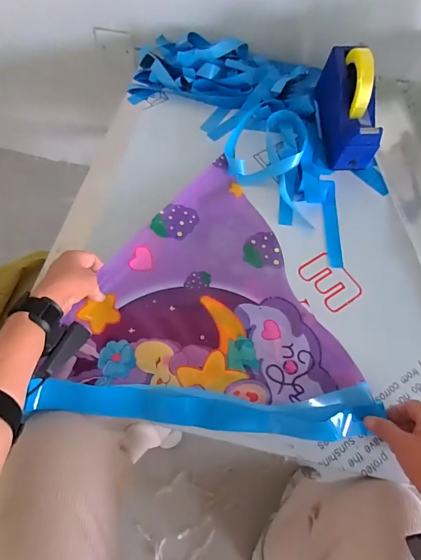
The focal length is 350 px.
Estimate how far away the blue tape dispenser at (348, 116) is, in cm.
62.8
